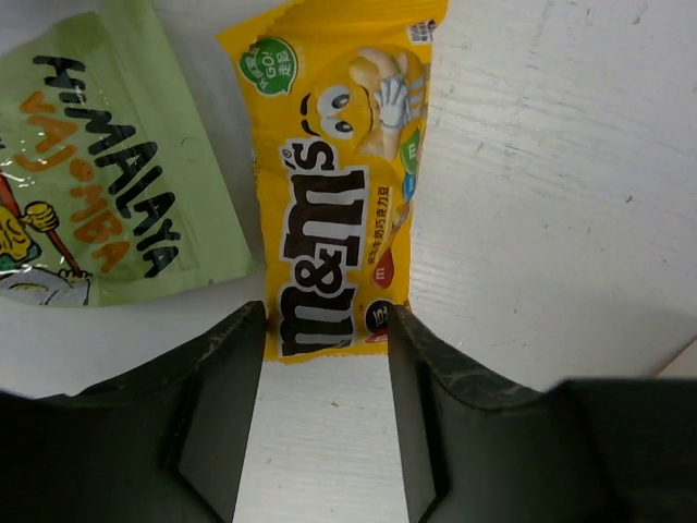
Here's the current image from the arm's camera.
Between point (274, 432) and point (146, 96), the one more in the foreground is point (146, 96).
The depth of the yellow packet at (340, 185) is 12.9 centimeters.
The image puts point (316, 27) at a depth of 11.1 centimeters.
